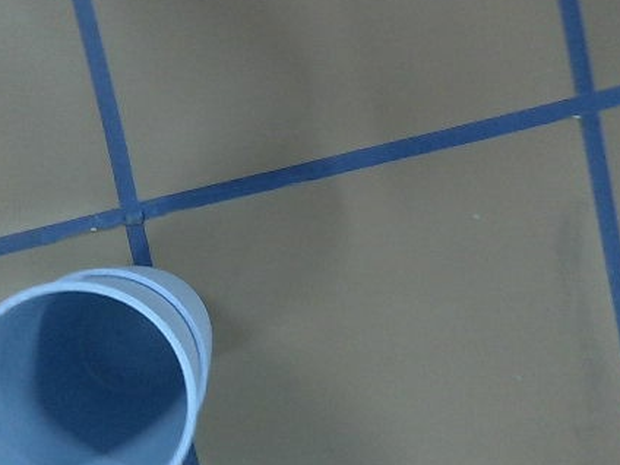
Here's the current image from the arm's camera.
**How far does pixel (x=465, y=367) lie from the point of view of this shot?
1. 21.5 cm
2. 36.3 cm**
2.

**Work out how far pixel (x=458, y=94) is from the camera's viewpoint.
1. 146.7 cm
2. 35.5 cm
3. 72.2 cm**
2.

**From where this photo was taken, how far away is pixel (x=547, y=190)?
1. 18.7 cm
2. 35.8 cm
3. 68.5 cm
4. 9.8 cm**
2.

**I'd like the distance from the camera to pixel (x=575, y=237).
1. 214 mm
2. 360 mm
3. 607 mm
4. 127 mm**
2.

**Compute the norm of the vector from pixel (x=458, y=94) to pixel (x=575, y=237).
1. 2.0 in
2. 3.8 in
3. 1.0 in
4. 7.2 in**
2.

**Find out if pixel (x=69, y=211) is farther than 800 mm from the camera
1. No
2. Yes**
1.

